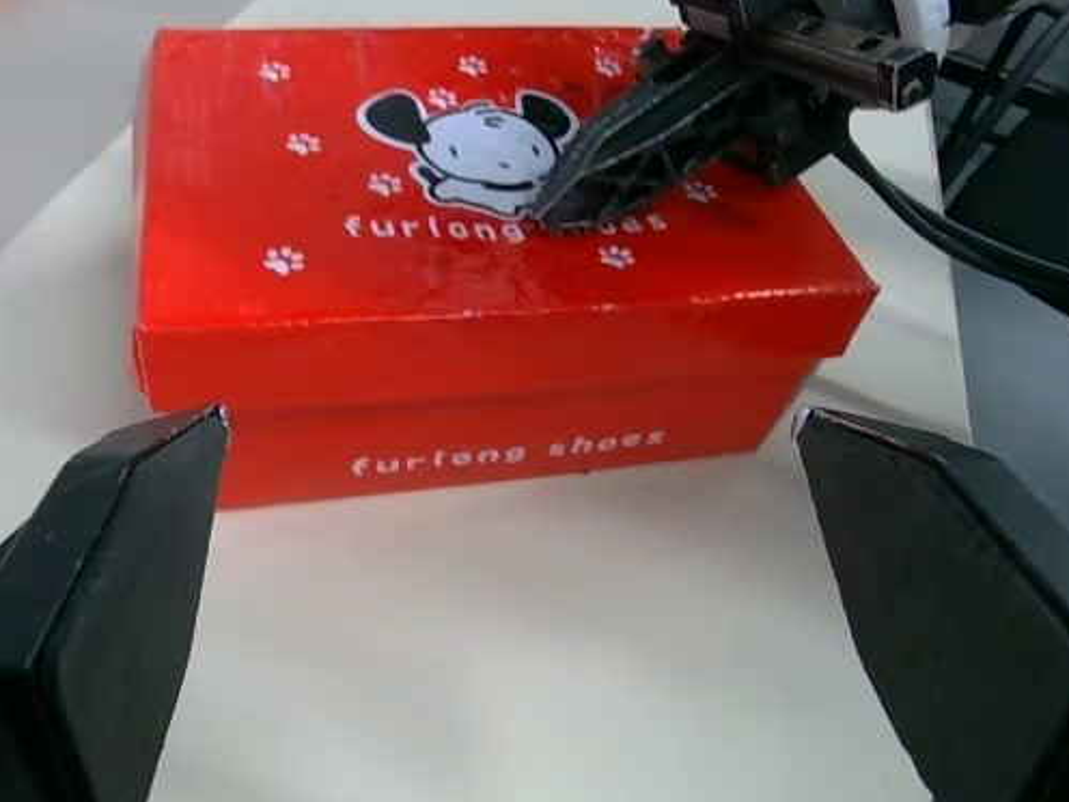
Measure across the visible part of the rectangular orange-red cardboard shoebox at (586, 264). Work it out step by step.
Actual span: about 19.1 cm
Opposite edges: (138, 268), (856, 263)
Span in pixels = sqrt((856 - 138)^2 + (268 - 263)^2) = 718 px
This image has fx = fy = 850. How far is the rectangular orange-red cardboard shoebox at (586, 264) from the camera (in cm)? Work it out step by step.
Distance = focal length * actual span / span in pixels = 850 * 19.1 / 718 = 22.6 cm
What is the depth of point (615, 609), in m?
0.251
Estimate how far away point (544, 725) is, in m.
0.228
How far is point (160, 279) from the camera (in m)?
0.205
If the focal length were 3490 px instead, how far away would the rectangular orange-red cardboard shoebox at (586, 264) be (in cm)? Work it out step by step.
Distance = focal length * actual span / span in pixels = 3490 * 19.1 / 718 = 92.8 cm
